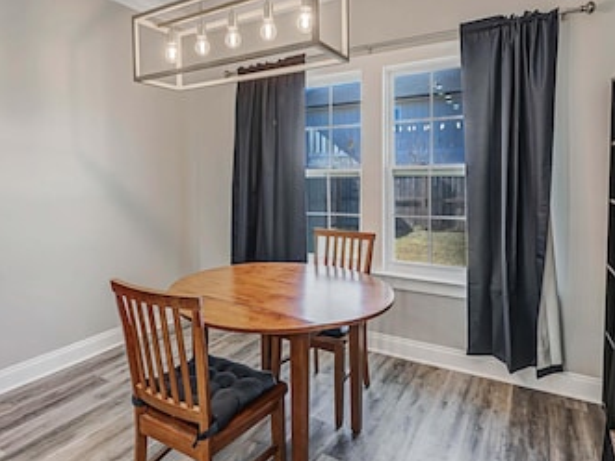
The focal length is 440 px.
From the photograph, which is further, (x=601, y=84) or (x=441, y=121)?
(x=441, y=121)

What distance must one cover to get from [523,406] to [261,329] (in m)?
1.97

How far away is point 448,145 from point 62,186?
2.84 m

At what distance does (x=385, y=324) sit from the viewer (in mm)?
3537

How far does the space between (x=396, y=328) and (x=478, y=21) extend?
2236mm

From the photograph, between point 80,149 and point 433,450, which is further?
point 80,149

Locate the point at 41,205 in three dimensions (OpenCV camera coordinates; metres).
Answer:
(-1.88, -0.19, 2.89)

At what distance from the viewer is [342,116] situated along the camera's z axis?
3.58 metres

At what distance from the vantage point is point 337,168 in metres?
3.67

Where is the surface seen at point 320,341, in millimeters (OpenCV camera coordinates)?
(53, 613, 2616)

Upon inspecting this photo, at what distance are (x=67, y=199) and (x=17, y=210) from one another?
374mm

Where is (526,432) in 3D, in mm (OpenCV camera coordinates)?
(1149, 1053, 2614)

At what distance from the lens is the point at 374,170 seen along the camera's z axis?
3435 millimetres

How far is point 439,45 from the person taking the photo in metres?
3.08

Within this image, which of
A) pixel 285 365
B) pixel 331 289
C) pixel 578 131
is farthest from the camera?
pixel 285 365

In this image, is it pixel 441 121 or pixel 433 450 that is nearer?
pixel 433 450

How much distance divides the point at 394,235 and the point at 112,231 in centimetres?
227

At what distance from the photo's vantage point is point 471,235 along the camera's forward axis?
10.0 feet

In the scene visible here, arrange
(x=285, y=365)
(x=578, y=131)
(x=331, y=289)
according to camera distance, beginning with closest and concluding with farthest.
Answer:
(x=331, y=289) → (x=578, y=131) → (x=285, y=365)

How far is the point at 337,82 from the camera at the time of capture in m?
3.55

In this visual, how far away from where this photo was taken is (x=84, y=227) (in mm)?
3214

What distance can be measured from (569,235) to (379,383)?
4.99 ft

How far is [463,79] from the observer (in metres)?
2.94
